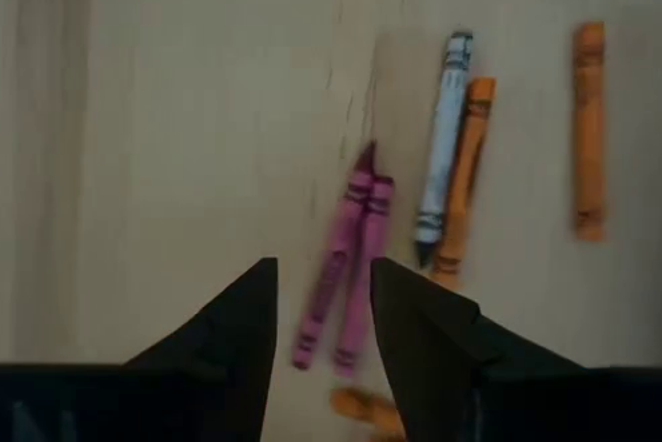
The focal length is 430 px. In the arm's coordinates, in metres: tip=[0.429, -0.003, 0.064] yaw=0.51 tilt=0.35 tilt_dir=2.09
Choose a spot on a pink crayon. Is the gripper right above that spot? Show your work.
Pink crayon: at (345, 229)
Where the gripper would land: (320, 255)
Offset right in the picture ~ 0.010 m
Offset up in the picture ~ 0.009 m
Picture right, in the arm's axes = (cos(yaw), sin(yaw)) = (cos(0.51), sin(0.51)) = (0.873, 0.488)
Picture up, in the arm's axes = (-sin(yaw), cos(yaw)) = (-0.488, 0.873)
Move = offset right * picture right + offset up * picture up = 0.010 * (0.873, 0.488) + 0.009 * (-0.488, 0.873) = (0.004, 0.013) m
New position = tip + move = (0.429, -0.003) + (0.004, 0.013) = (0.433, 0.010) m
Distance to move = sqrt(0.004**2 + 0.013**2) = 0.014 m
Lined up (within 0.02 m)? 0.014 < 0.02, so yes
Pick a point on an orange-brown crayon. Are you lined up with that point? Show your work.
Orange-brown crayon: at (590, 207)
Where the gripper would land: (320, 255)
Offset right in the picture ~ 0.104 m
Offset up in the picture ~ 0.018 m
Picture right, in the arm's axes = (cos(yaw), sin(yaw)) = (cos(0.51), sin(0.51)) = (0.873, 0.488)
Picture up, in the arm's axes = (-sin(yaw), cos(yaw)) = (-0.488, 0.873)
Move = offset right * picture right + offset up * picture up = 0.104 * (0.873, 0.488) + 0.018 * (-0.488, 0.873) = (0.082, 0.066) m
New position = tip + move = (0.429, -0.003) + (0.082, 0.066) = (0.511, 0.063) m
Distance to move = sqrt(0.082**2 + 0.066**2) = 0.105 m
Lined up (within 0.02 m)? 0.105 >= 0.02, so no
